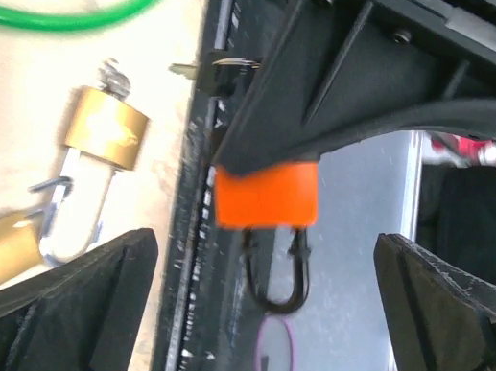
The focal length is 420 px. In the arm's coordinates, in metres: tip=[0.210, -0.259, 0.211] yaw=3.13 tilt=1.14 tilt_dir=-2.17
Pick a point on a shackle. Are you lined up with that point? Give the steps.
Shackle: at (276, 277)
Going straight down, the gripper lands at: (40, 211)
Error right in the picture: about 0.260 m
Error up in the picture: about -0.091 m
Picture right, in the arm's axes = (cos(yaw), sin(yaw)) = (cos(3.13), sin(3.13)) = (-1.000, 0.012)
Picture up, in the arm's axes = (-sin(yaw), cos(yaw)) = (-0.012, -1.000)
Move = error right * picture right + error up * picture up = 0.260 * (-1.000, 0.012) + (-0.091) * (-0.012, -1.000) = (-0.259, 0.094) m
Target = tip + move = (0.210, -0.259) + (-0.259, 0.094) = (-0.049, -0.165) m
Length of the move = sqrt((-0.259)^2 + 0.094^2) = 0.276 m
Lined up (within 0.02 m)? 0.276 >= 0.02, so no
